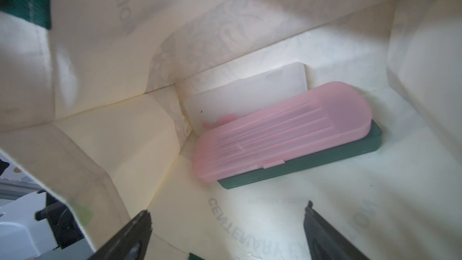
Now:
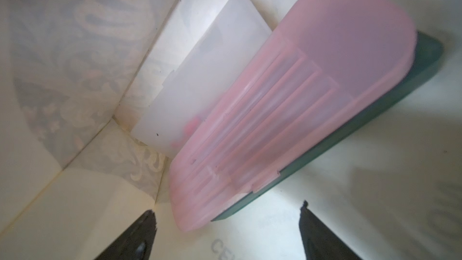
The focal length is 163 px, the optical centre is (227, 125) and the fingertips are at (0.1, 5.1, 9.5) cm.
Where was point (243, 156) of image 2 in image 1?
[267, 144]
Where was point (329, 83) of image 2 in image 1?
[330, 124]
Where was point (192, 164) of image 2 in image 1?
[223, 139]
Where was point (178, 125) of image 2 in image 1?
[218, 114]
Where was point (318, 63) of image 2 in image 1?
[328, 114]
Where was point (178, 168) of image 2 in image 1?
[210, 138]
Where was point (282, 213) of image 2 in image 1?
[269, 198]
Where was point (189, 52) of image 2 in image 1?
[254, 75]
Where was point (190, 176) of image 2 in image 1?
[218, 145]
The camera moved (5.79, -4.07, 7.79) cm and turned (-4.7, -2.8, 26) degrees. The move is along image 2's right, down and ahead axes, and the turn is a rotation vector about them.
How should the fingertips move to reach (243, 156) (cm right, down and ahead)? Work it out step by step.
Same point in image 1: (267, 144)
Lens distortion: small
Corrected for the turn = (267, 144) rotated by (4.7, 2.8, -26) degrees = (277, 110)
Shift in y = 110 - 156 = -46 px
Pixels from centre = 110 - 125 = -15 px
Depth = (focal length * move down - pixels from centre * move ahead) / shift = (163 * (-4.07) - (-15) * 7.79) / (-46) = (-663.41 - (-116.85)) / (-46) = -546.56 / (-46) = 11.9 cm
Right of the camera ~ 1.2 cm
Down from the camera ~ 2.1 cm
From the fingertips = (right, down, depth) - fingertips = (1.2, 2.1, 11.9) - (0.1, 5.1, 9.5) = (1.1, -3.0, 2.4) cm
Between the fingers? no
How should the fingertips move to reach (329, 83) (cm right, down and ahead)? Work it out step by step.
Same point in image 1: (330, 124)
Lens distortion: small, but non-square pixels can throw off triangulation
Estimated depth ~ 9.2 cm
Right of the camera ~ 5.8 cm
Down from the camera ~ -2.2 cm
From the fingertips = (right, down, depth) - fingertips = (5.8, -2.2, 9.2) - (0.1, 5.1, 9.5) = (5.7, -7.3, -0.3) cm
Between the fingers? no
